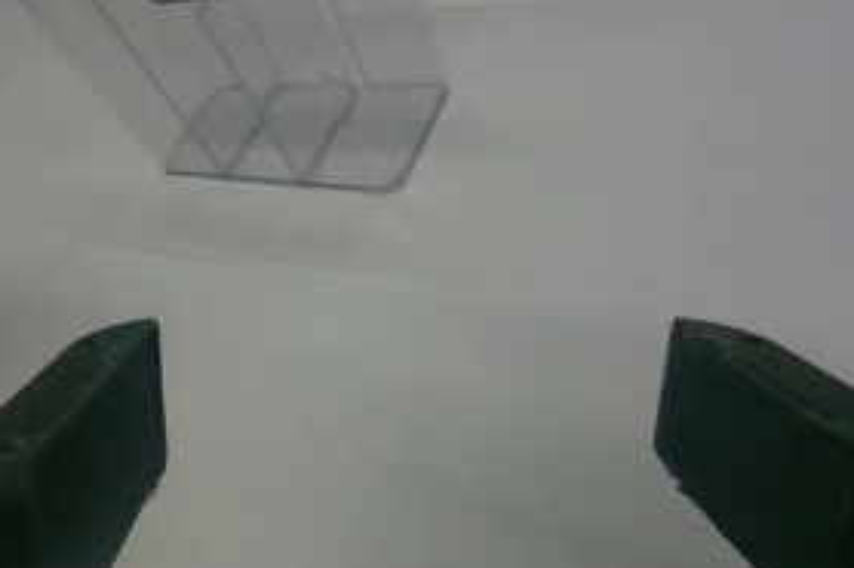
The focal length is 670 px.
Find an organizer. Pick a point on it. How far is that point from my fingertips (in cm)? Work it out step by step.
Where the fingertips would meet: at (401, 354), depth ≈ 11.2 cm
Organizer: at (253, 50), depth ≈ 20.7 cm
Ahead = object depth − fingertip depth = 20.7 − 11.2 = 9.5 cm
Right of the fingertips ≈ -3.9 cm
Down from the fingertips ≈ -8.9 cm
Total distance = √(ahead² + right² + down²) = √(9.5² + (-3.9)² + (-8.9)²) = 13.6 cm
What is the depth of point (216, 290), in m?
0.25
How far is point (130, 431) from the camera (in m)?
0.08
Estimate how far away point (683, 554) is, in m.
0.15
